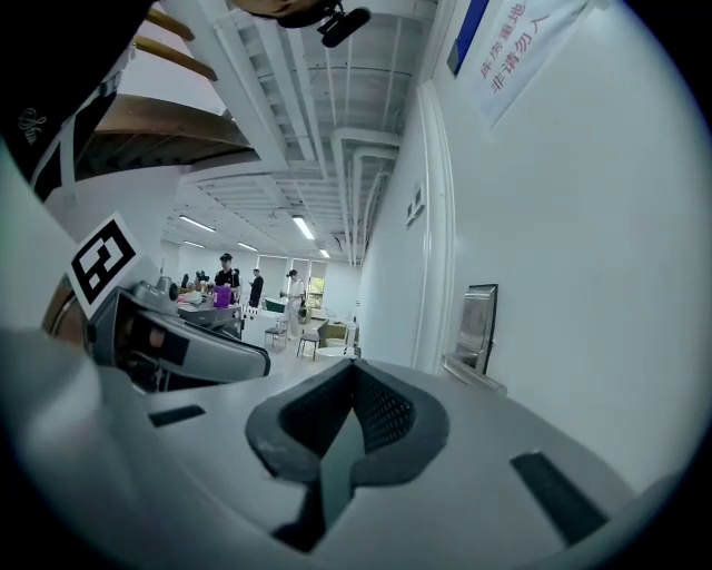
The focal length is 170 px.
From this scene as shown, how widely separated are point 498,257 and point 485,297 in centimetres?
6.4

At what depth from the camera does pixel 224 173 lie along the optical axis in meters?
1.546

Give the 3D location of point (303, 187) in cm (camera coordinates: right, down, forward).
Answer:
(-74.7, -133.5, 223.8)

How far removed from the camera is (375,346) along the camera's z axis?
1209mm

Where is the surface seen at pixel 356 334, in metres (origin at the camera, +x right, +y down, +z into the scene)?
(0.049, 1.107, 3.207)

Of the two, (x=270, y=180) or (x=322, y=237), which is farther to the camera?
(x=322, y=237)

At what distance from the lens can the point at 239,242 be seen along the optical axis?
160.45 inches

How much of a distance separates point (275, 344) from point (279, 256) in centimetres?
234.7

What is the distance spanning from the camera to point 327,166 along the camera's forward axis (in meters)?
1.654

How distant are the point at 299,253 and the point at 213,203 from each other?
237.7 centimetres

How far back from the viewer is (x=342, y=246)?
382.6 cm

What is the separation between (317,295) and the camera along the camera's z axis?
4.321 m

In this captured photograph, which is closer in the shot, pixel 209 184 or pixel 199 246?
pixel 209 184

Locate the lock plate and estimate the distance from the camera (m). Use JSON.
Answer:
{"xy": [480, 324], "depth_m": 0.219}

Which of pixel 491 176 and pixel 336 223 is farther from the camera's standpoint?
pixel 336 223

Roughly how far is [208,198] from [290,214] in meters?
1.654

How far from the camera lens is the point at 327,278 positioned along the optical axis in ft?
14.287

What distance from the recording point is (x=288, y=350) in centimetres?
306.8
